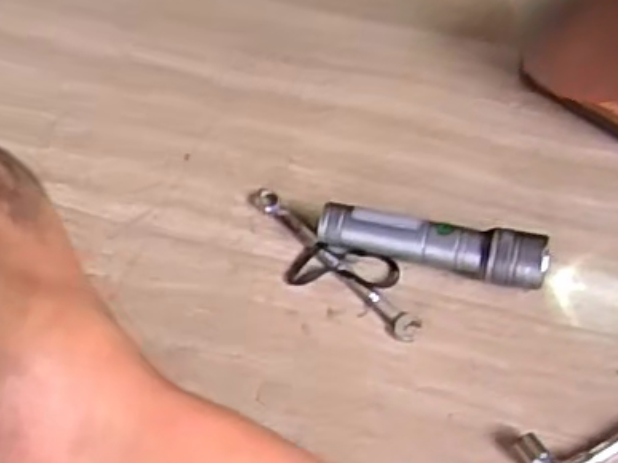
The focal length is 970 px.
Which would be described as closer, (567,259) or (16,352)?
(16,352)

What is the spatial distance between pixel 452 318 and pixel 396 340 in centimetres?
4.0

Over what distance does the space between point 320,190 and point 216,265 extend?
8.8cm

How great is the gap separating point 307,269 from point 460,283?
10.2 cm

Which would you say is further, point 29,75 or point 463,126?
point 29,75

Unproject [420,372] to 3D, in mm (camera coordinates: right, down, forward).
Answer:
(70, 88, 600)

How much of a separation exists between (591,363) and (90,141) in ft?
1.338

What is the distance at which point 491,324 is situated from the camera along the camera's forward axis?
0.617 metres

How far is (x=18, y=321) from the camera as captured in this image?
0.544 feet

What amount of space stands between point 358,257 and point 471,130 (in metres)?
0.125

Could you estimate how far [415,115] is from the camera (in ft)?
2.272

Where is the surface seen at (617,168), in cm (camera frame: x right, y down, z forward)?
(20.7, -4.2, 65.1)

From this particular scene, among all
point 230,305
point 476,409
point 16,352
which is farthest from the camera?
point 230,305

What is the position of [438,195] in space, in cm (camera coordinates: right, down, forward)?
(8.7, -2.4, 65.2)

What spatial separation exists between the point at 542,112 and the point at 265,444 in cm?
55.4

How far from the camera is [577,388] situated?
0.579 m

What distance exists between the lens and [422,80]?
709mm

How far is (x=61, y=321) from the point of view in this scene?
17.1 centimetres

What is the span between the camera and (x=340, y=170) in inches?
26.87

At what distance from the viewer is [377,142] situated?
2.257ft

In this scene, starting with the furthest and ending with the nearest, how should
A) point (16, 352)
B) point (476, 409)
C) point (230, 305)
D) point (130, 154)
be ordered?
point (130, 154), point (230, 305), point (476, 409), point (16, 352)

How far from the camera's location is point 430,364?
0.603m
